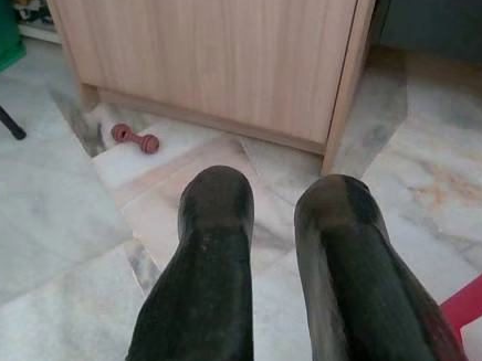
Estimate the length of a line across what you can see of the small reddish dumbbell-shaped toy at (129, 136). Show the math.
Real size ~ 11.4 cm
Endpoints: (111, 129), (159, 148)
Apparent size = sqrt((159 - 111)**2 + (148 - 129)**2) = 52 px
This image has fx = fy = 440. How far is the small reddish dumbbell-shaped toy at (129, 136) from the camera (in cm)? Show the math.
Depth = focal length * real size / apparent size = 440 * 11.4 / 52 = 96.5 cm
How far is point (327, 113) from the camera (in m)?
0.775
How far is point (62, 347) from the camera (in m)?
0.669
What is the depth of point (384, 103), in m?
1.041
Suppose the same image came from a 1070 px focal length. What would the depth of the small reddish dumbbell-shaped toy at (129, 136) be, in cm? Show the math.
Depth = focal length * real size / apparent size = 1070 * 11.4 / 52 = 234.6 cm
